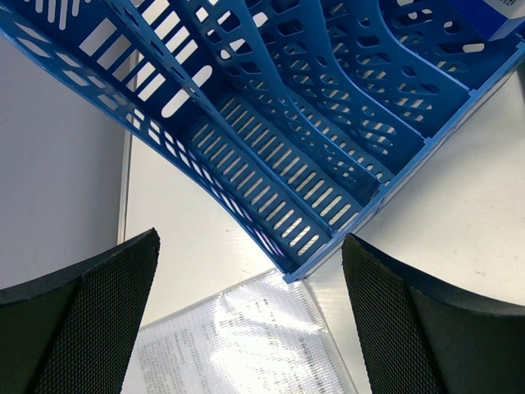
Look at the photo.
Would lining up on the blue rack seen at 305,98 mean heading right? Yes
Robot, how far forward along the gripper's pointing direction is the blue rack seen at 305,98 from your fingertips? About 0.263 meters
